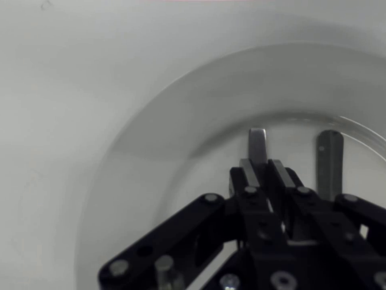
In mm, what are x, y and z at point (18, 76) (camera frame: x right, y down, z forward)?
(-123, -48, 200)

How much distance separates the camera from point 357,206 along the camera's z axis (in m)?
0.111

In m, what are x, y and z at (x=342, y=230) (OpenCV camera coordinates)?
(0.049, 0.028, 0.087)

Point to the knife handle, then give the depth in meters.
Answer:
(257, 144), 0.170 meters

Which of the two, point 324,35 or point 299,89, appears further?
point 324,35

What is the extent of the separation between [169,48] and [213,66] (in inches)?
1.87

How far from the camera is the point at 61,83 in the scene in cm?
19.7

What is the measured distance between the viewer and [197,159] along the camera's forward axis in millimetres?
173

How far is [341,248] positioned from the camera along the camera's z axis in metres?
0.079

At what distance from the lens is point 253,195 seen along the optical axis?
116mm

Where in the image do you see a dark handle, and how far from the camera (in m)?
(330, 165), 0.167 m

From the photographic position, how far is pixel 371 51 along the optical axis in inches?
7.26

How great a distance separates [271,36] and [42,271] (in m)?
0.221

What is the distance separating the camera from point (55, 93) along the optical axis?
0.197 meters

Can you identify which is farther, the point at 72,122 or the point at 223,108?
the point at 72,122

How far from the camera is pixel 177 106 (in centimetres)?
16.4

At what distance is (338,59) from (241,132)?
0.072 m

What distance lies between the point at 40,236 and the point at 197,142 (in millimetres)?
123
